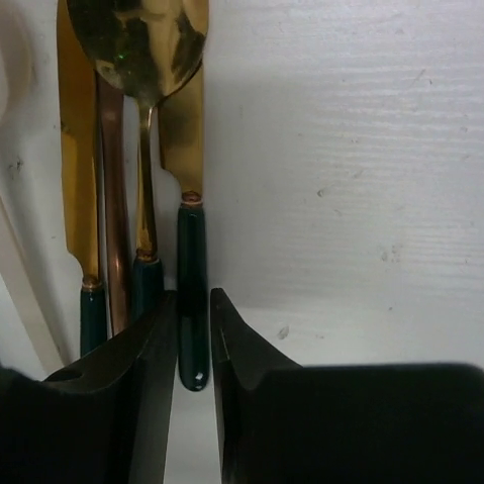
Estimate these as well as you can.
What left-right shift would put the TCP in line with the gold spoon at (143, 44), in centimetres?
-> Left: 1.3 cm
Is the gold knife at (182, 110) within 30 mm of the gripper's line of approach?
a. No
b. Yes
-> a. No
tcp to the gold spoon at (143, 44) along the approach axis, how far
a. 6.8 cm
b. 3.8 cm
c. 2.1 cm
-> b. 3.8 cm
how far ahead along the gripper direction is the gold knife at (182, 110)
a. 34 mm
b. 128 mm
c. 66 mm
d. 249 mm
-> a. 34 mm
